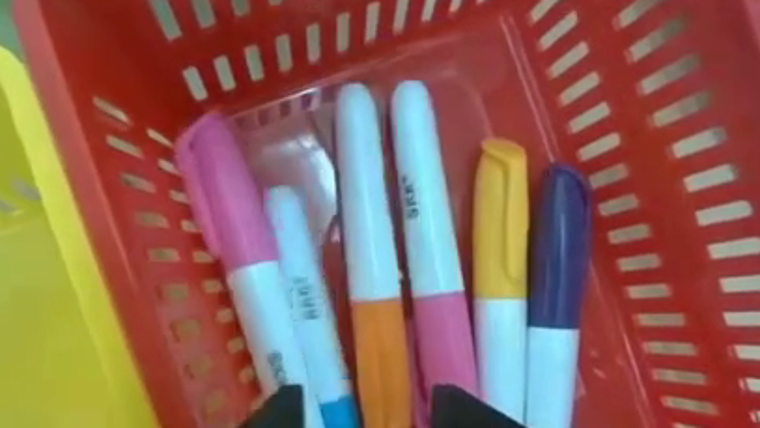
Prompt: how far to the red bin near (84, 15) from the fingertips
Give it in centimeters.
Response: 8.2

